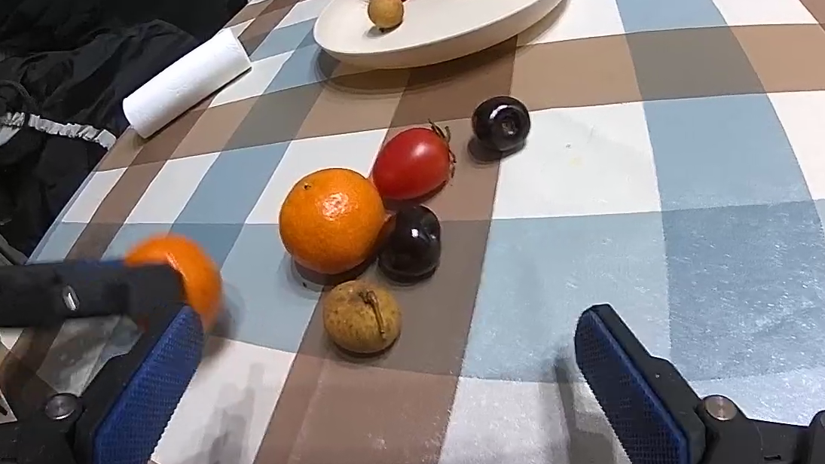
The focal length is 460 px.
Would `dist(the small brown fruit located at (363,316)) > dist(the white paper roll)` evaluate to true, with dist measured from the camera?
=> No.
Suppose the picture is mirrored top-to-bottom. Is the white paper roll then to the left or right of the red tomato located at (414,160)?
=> Left.
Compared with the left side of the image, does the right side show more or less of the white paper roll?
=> Less.
